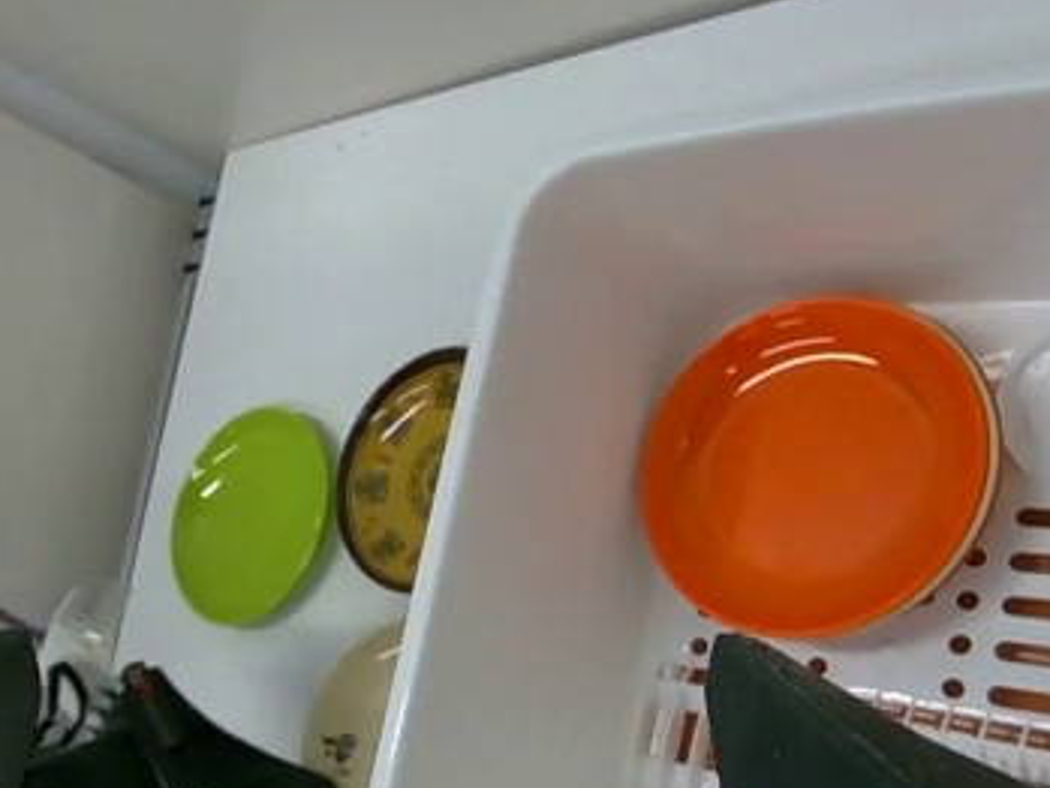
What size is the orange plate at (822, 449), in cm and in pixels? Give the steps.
True size ≈ 15.2 cm
Edge pixels: (642, 467), (997, 467)
Apparent size = 997 − 642 = 355 px
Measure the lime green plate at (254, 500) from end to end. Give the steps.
True size ≈ 14.8 cm
Edge pixels: (210, 617), (292, 413)
Apparent size = √((292 − 210)² + (617 − 413)²) = 220 px
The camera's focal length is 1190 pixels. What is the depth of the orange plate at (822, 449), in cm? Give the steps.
Depth = focal length × true size ÷ apparent size = 1190 × 15.2 ÷ 355 = 51.0 cm
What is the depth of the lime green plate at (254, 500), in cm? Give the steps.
Depth = focal length × true size ÷ apparent size = 1190 × 14.8 ÷ 220 = 80.1 cm
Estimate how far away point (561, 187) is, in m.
0.49
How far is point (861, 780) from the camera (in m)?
0.10
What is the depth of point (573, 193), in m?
0.50
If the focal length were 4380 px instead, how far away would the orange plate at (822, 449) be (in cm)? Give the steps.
Depth = focal length × true size ÷ apparent size = 4380 × 15.2 ÷ 355 = 187.5 cm
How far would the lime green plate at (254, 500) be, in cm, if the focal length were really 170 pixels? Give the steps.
Depth = focal length × true size ÷ apparent size = 170 × 14.8 ÷ 220 = 11.4 cm
